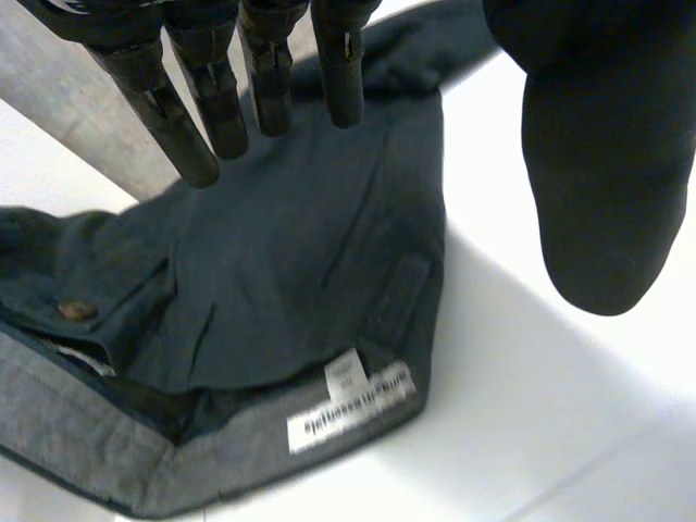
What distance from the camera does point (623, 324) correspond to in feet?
0.674

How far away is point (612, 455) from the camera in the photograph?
183 millimetres

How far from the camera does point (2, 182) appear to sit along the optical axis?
545 mm

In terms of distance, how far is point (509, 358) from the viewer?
0.728 ft

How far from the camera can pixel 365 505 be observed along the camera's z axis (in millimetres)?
216

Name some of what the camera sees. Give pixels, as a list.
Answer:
- garment (295, 273)
